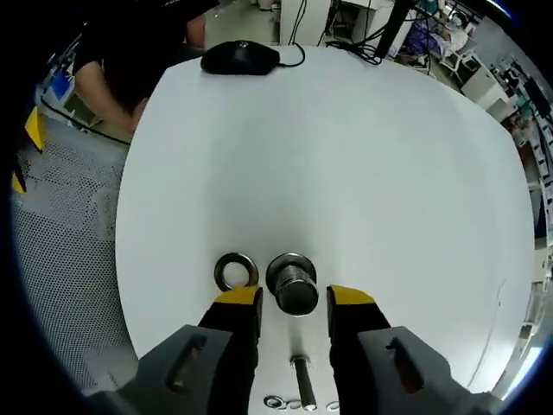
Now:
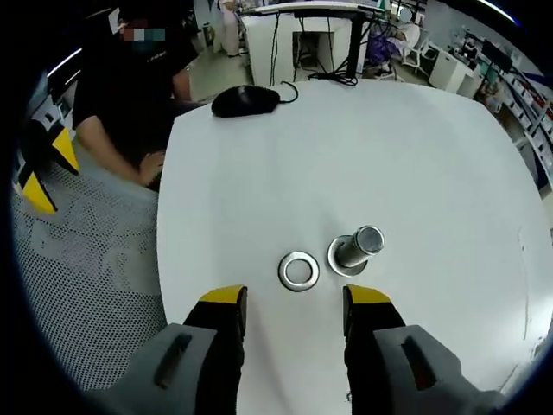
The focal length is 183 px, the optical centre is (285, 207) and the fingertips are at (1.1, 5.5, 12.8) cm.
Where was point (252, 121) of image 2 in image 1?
[243, 82]
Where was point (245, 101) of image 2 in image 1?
[240, 58]
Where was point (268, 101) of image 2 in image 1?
[267, 61]
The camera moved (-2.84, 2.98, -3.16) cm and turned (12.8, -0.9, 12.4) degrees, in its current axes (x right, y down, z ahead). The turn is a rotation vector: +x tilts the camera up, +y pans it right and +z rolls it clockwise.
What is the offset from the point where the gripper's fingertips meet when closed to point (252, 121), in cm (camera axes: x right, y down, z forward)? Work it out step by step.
Same point in image 1: (243, 82)
Lens distortion: too large to triangulate
Depth ≈ 24.6 cm
Right of the camera ≈ -4.9 cm
Down from the camera ≈ -12.8 cm
From the fingertips = (right, down, depth) − fingertips = (-4.9, -12.8, 24.6) − (1.1, 5.5, 12.8) = (-6.0, -18.3, 11.8) cm
Between the fingers? no
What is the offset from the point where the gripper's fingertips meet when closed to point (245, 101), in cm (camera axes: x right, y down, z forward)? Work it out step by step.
Same point in image 1: (240, 58)
Lens distortion: too large to triangulate
Depth ≈ 23.9 cm
Right of the camera ≈ -6.1 cm
Down from the camera ≈ -16.1 cm
From the fingertips = (right, down, depth) − fingertips = (-6.1, -16.1, 23.9) − (1.1, 5.5, 12.8) = (-7.2, -21.6, 11.1) cm
Between the fingers? no
